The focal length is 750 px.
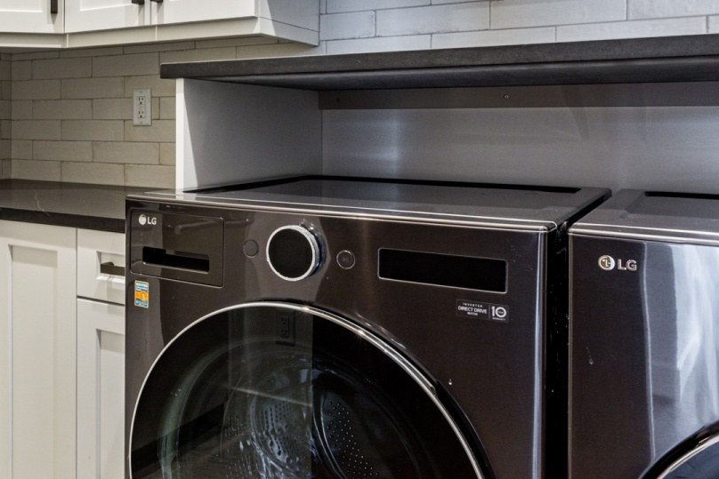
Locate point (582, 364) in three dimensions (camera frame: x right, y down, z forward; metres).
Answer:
(0.26, 0.15, 1.05)

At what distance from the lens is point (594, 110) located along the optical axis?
1.69 metres

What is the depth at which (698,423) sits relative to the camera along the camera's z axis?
102cm

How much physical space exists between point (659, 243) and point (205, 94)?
31.7 inches

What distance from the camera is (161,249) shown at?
4.18 feet

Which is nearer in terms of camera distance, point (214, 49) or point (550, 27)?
point (550, 27)

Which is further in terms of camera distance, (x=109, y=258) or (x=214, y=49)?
(x=214, y=49)

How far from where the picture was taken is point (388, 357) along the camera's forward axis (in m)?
1.13

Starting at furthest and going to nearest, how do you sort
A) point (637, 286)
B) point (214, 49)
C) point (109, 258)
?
point (214, 49) > point (109, 258) > point (637, 286)

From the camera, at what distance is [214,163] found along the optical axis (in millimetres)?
1452

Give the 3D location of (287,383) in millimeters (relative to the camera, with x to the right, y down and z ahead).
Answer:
(-119, 217, 1210)

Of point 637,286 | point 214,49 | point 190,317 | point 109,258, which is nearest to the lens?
point 637,286

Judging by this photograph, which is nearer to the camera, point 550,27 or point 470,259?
point 470,259

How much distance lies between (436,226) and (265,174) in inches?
26.0

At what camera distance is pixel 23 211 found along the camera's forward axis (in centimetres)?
169

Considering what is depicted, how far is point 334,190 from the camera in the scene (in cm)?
149

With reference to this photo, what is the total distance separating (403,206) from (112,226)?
0.71 meters

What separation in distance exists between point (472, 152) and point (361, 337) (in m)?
0.78

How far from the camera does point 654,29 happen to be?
5.47ft

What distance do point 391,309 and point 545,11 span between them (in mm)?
937

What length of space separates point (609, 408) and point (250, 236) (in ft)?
1.73

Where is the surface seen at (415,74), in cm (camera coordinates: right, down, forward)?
(9, -28, 129)

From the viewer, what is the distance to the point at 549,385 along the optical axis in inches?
42.7
